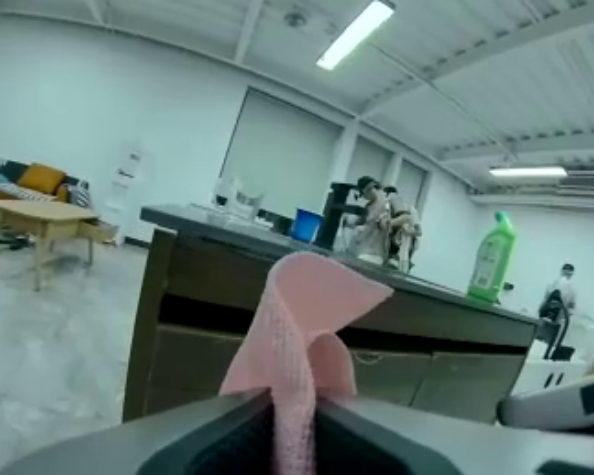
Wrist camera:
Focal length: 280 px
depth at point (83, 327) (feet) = 3.9
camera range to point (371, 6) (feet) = 5.6
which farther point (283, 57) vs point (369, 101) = point (369, 101)
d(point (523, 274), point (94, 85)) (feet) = 21.9
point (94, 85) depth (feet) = 9.1
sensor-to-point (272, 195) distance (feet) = 12.8
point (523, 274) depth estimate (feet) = 12.3
